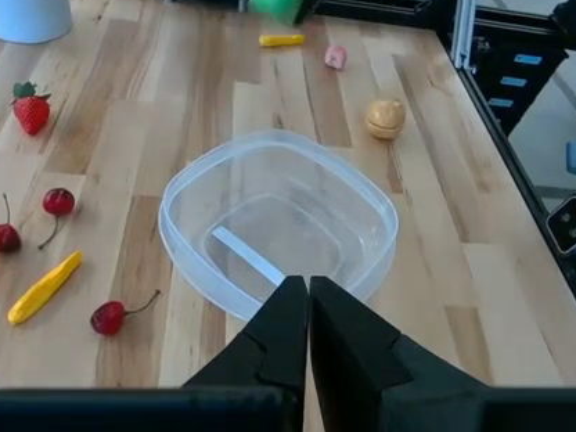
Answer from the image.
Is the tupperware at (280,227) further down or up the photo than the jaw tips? up
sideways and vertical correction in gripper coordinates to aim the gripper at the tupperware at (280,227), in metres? 0.005m to the left / 0.089m down
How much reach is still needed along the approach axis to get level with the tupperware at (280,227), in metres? 0.285m
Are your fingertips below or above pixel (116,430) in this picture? above
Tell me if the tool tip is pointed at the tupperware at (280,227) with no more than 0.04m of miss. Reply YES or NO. NO
